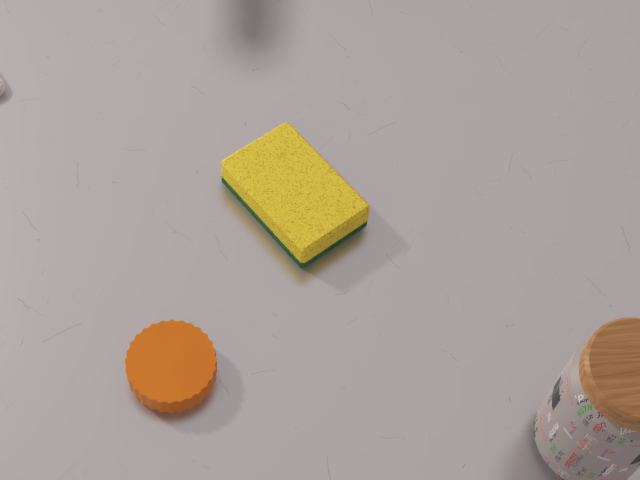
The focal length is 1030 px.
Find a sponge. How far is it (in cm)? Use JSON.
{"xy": [294, 194], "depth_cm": 70.7}
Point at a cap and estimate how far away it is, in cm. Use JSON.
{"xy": [171, 366], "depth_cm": 64.3}
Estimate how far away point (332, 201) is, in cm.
70.6
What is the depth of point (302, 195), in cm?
70.7
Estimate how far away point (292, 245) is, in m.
0.694
